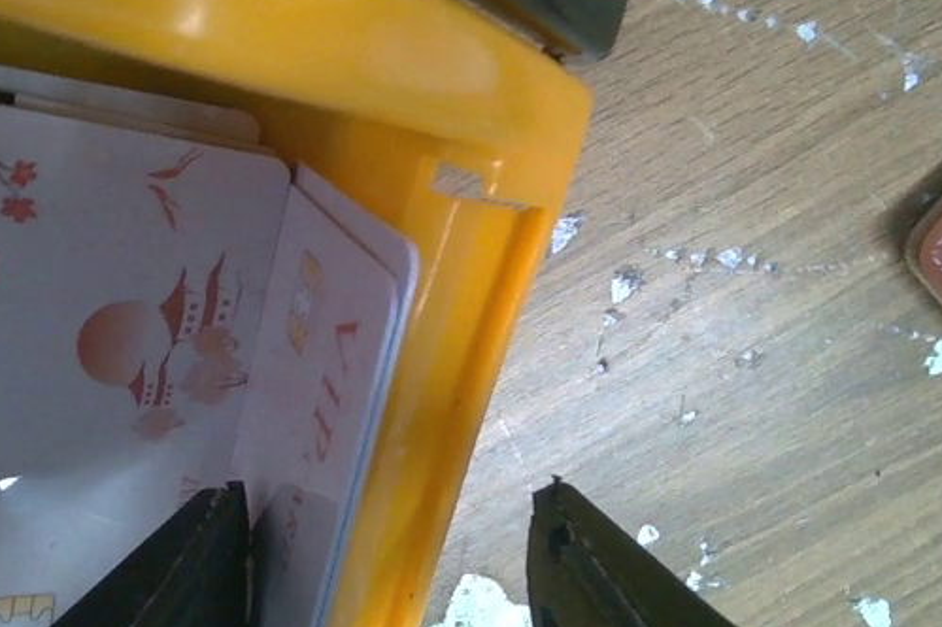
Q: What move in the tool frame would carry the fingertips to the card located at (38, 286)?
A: left 4.6cm, then up 2.7cm, then forward 1.6cm
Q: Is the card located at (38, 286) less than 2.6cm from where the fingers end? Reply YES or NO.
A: NO
